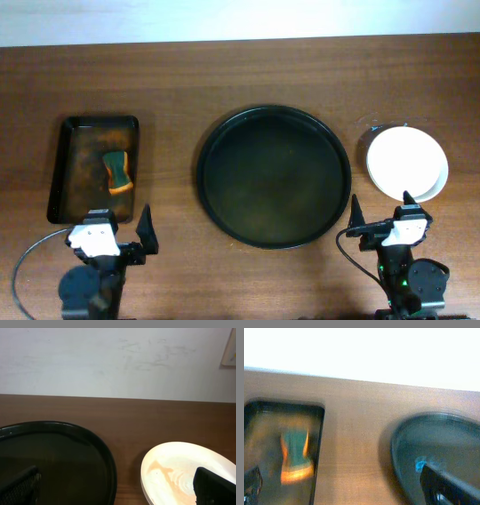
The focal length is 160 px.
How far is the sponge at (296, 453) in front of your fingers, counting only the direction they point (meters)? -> 0.159 meters
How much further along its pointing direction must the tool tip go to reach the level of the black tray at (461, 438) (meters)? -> 0.278 meters
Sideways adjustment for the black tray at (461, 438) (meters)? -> right by 0.309 meters
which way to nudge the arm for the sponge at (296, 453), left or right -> left
